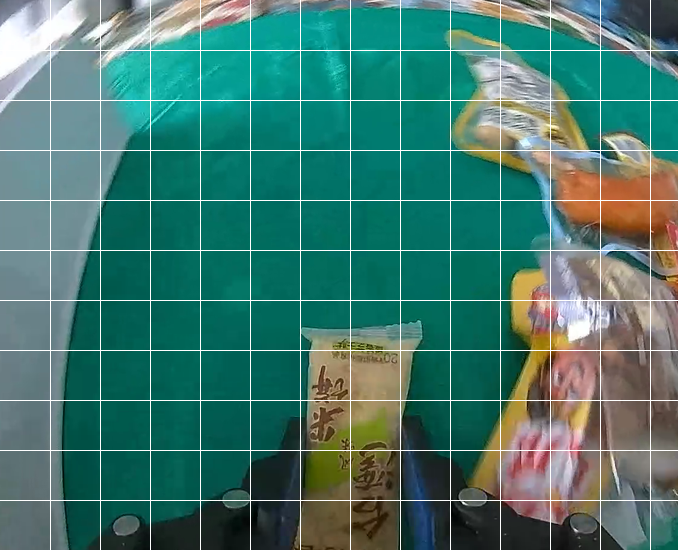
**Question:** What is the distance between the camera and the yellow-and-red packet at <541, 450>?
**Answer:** 0.10 m

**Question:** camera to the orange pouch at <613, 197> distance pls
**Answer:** 0.16 m

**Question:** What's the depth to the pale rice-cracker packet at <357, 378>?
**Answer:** 0.11 m

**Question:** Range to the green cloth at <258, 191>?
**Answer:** 0.19 m

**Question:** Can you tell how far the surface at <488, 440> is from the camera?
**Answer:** 0.12 m

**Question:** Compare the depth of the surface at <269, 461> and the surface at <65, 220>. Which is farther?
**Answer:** the surface at <65, 220>

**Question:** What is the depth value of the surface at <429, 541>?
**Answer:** 0.06 m

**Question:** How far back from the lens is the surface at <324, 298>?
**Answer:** 0.15 m

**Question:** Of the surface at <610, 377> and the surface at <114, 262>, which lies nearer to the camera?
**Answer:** the surface at <610, 377>

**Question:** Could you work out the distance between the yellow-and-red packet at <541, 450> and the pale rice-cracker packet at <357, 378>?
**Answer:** 0.07 m

